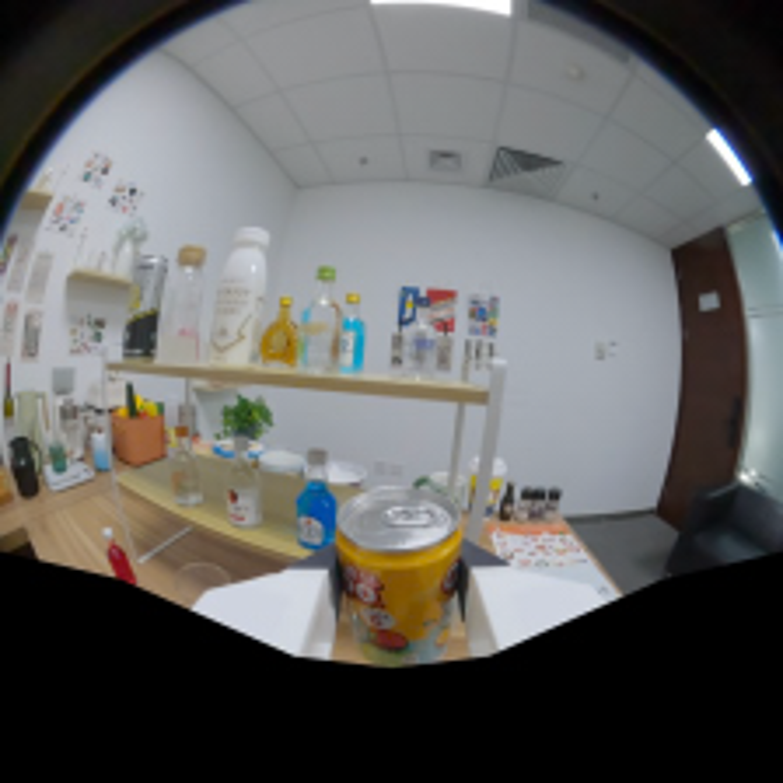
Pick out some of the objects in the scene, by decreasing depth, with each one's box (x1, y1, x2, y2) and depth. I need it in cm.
- clear glass bottle: [259, 297, 297, 367], 37.3 cm
- blue liquid bottle: [339, 294, 364, 374], 35.0 cm
- clear glass bottle: [409, 297, 437, 381], 33.9 cm
- clear glass bottle: [171, 426, 203, 507], 28.4 cm
- clear glass bottle: [157, 245, 206, 364], 27.9 cm
- black can: [122, 255, 168, 357], 27.3 cm
- clear glass bottle: [227, 437, 262, 528], 27.2 cm
- blue liquid bottle: [297, 447, 339, 549], 26.0 cm
- white bottle: [210, 227, 269, 367], 25.6 cm
- clear glass bottle: [301, 266, 343, 374], 24.4 cm

